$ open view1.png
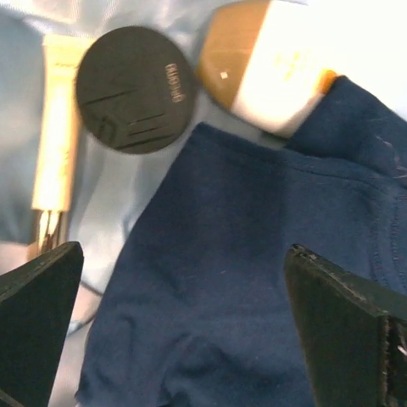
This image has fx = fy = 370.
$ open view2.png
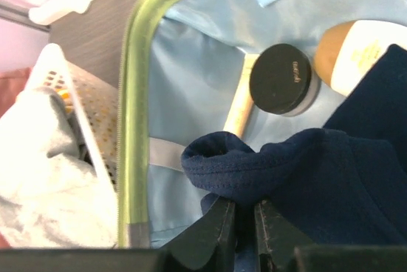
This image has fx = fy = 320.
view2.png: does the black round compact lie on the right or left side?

Right

